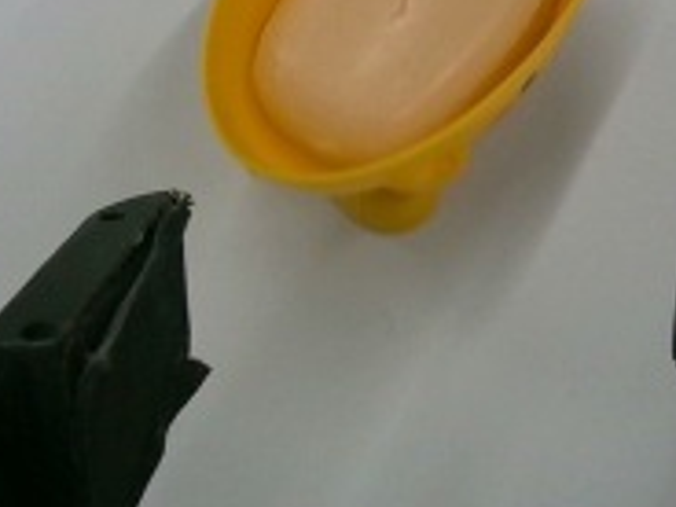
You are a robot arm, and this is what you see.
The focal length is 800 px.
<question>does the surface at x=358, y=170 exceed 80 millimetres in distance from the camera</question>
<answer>Yes</answer>
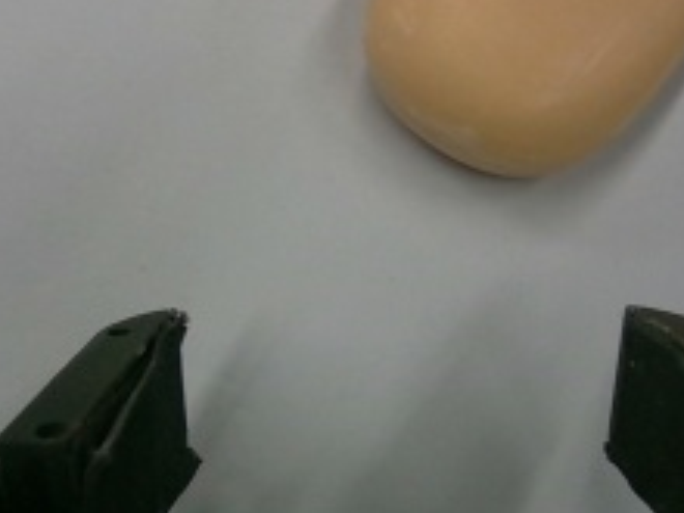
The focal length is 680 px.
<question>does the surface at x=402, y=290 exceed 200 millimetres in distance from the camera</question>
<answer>No</answer>
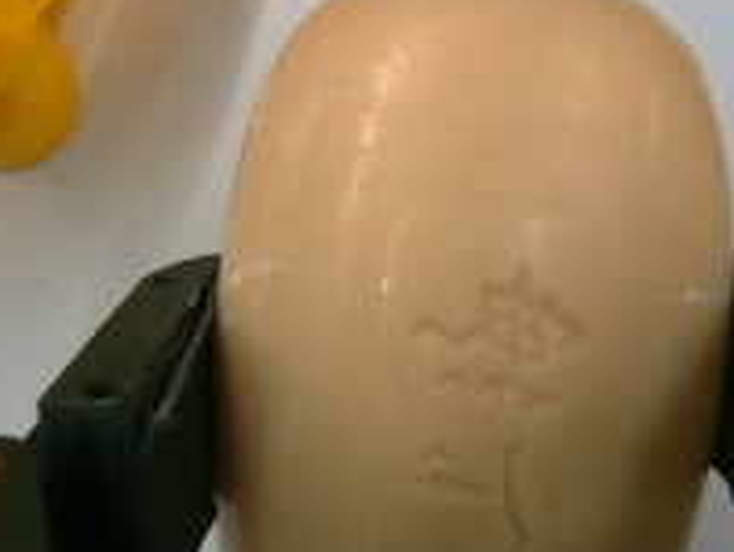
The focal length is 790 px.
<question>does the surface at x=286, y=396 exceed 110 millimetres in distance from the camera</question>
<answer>No</answer>
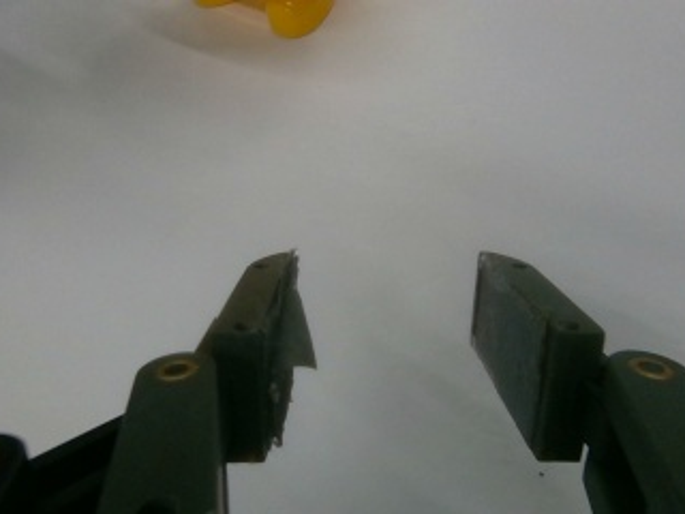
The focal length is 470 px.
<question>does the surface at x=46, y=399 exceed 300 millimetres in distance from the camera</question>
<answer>No</answer>
